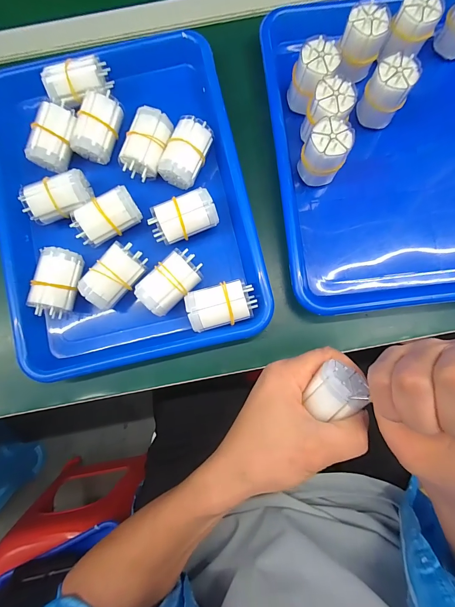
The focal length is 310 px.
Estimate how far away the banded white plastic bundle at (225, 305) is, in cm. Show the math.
Edge pixels: (187, 315), (255, 296)
Real size ≈ 6.7 cm
Size in pixels = √((255 - 187)² + (315 - 296)²) = 71 px
Distance = focal length · real size / size in pixels = 310 · 6.7 / 71 = 29.3 cm
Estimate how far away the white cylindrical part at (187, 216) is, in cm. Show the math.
Edge pixels: (152, 232), (214, 203)
Real size ≈ 6.7 cm
Size in pixels = √((214 - 152)² + (232 - 203)²) = 68 px
Distance = focal length · real size / size in pixels = 310 · 6.7 / 68 = 30.5 cm
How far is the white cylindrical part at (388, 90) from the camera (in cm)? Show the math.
Edge pixels: (412, 55), (369, 129)
Real size ≈ 8.4 cm
Size in pixels = √((412 - 369)² + (129 - 55)²) = 86 px
Distance = focal length · real size / size in pixels = 310 · 8.4 / 86 = 30.3 cm
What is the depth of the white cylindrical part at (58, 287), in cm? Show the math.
Edge pixels: (57, 247), (39, 316)
Real size ≈ 6.9 cm
Size in pixels = √((57 - 39)² + (316 - 247)²) = 71 px
Distance = focal length · real size / size in pixels = 310 · 6.9 / 71 = 30.1 cm
